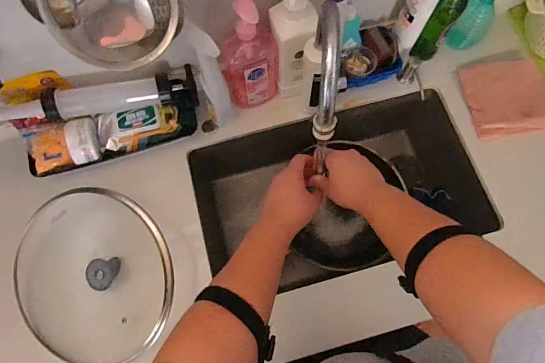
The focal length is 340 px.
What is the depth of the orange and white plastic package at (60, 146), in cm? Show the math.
Opposite edges: (29, 155), (97, 136)
True size ≈ 14.3 cm
Apparent size = sqrt((97 - 29)^2 + (155 - 136)^2) = 71 px
Depth = focal length * true size / apparent size = 340 * 14.3 / 71 = 68.5 cm
